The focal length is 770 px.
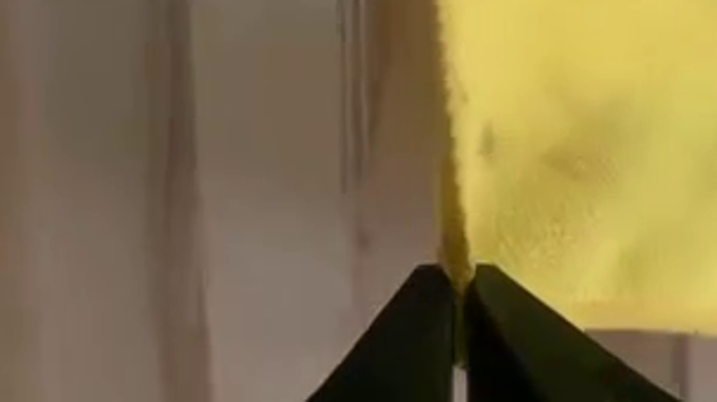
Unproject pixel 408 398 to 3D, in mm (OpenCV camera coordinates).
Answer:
(4, 17, 67)

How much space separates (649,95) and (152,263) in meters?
0.135

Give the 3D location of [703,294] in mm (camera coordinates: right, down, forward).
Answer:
(90, 24, 197)

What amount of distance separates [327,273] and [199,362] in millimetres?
42

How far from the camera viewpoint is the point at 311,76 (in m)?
0.197

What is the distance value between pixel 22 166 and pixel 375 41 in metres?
0.096

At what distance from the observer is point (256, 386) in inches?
8.32

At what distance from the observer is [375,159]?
20.1 centimetres

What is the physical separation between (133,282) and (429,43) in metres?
0.100

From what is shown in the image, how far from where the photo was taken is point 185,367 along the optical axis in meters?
0.210

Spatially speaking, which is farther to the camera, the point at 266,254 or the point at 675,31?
the point at 266,254

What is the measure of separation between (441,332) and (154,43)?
0.138 meters

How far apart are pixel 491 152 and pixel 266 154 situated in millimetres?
58

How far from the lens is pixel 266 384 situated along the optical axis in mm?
211

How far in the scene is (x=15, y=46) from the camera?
0.634ft

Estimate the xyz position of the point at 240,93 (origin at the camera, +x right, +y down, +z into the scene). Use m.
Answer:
(-0.030, -0.028, 0.197)

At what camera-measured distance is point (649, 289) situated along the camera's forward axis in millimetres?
196

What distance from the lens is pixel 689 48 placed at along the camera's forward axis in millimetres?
185

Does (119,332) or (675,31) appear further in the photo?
(119,332)

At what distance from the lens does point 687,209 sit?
0.193m
